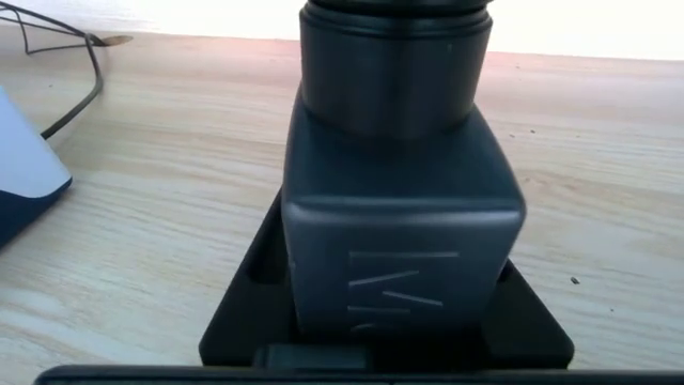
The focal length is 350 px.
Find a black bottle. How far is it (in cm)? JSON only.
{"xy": [404, 202], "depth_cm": 5.3}
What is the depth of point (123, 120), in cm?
26.7
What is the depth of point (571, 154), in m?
0.21
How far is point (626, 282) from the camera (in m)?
0.15
